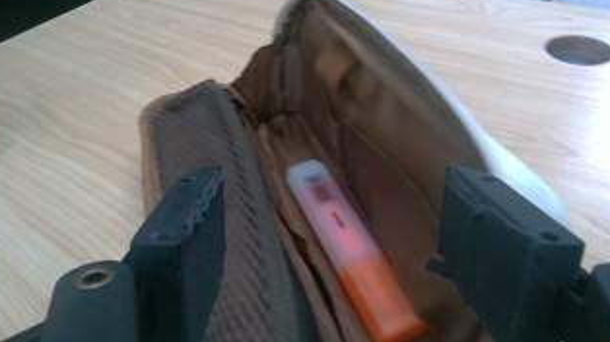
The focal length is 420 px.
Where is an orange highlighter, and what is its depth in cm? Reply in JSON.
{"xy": [352, 253], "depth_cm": 20.3}
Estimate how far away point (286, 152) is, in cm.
27.6
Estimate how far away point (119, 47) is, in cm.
44.6
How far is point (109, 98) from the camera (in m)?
0.374
